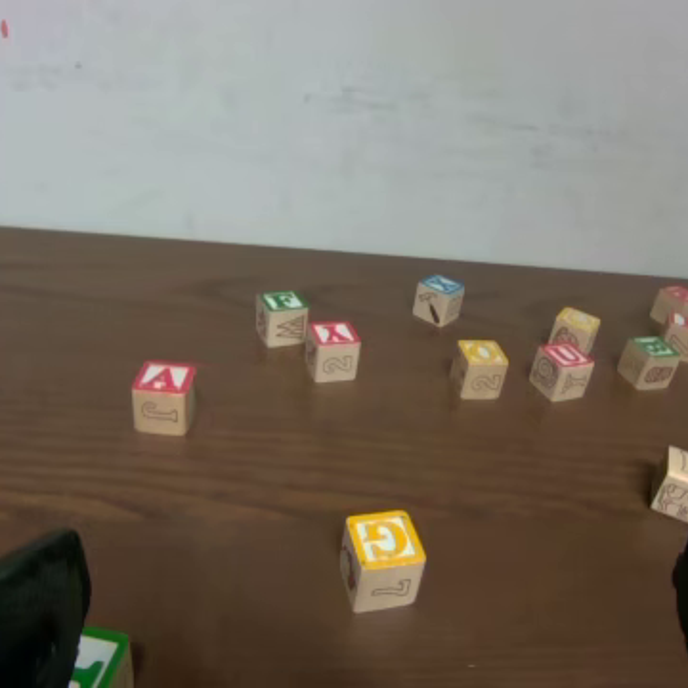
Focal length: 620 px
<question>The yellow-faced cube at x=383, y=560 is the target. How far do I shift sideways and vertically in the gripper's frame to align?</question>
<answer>0.1 inches right / 5.1 inches down.</answer>
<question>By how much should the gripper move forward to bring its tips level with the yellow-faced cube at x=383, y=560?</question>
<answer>Approximately 5.1 inches.</answer>
